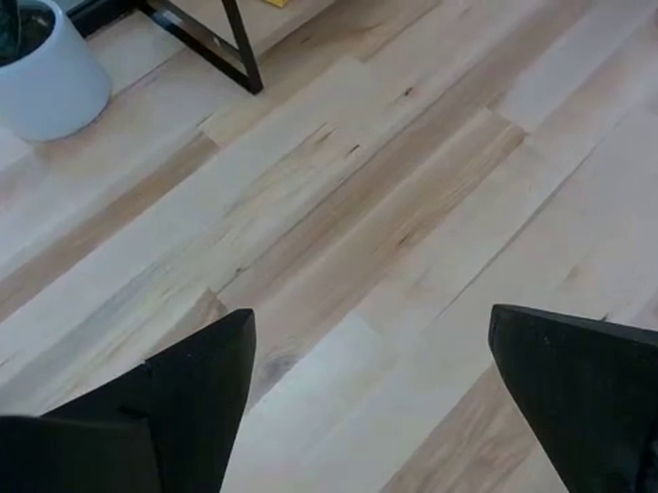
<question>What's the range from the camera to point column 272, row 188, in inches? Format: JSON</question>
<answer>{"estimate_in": 14}</answer>
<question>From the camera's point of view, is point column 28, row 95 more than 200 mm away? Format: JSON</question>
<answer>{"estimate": true}</answer>
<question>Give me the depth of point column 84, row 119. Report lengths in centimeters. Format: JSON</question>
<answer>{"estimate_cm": 38}</answer>
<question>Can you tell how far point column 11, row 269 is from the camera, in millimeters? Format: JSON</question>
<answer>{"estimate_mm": 320}</answer>
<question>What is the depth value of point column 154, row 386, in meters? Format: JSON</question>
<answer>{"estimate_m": 0.07}</answer>
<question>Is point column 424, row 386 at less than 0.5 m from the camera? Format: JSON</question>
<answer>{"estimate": true}</answer>
